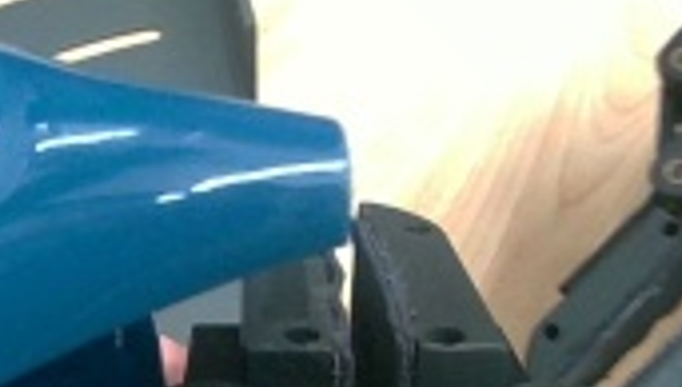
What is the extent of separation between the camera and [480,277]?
23.5 cm

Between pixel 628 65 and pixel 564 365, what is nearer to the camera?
pixel 564 365

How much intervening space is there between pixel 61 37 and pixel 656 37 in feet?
0.66

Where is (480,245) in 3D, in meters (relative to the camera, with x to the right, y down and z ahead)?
(0.038, 0.015, 0.242)

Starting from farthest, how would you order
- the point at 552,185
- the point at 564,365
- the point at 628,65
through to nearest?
1. the point at 628,65
2. the point at 552,185
3. the point at 564,365

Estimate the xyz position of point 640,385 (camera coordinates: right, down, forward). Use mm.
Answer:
(50, 32, 149)

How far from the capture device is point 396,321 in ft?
0.27

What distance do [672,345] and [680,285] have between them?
17 millimetres

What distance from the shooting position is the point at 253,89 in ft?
0.84

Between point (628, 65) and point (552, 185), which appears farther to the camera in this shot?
point (628, 65)

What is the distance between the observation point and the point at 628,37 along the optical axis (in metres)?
0.31

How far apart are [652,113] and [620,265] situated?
0.14 metres

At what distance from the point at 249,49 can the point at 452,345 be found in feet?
0.59

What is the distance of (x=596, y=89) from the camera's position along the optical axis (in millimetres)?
290

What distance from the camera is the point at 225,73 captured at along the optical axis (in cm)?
27.8

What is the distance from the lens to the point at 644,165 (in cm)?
26.8

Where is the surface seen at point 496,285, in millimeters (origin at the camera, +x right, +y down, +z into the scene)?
(41, 25, 234)

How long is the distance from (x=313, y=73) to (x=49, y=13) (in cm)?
9.3

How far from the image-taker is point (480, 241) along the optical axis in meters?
0.24

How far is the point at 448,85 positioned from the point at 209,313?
4.53 inches

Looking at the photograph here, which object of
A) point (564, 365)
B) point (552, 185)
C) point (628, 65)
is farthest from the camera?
point (628, 65)

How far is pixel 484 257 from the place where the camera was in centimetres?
24.0
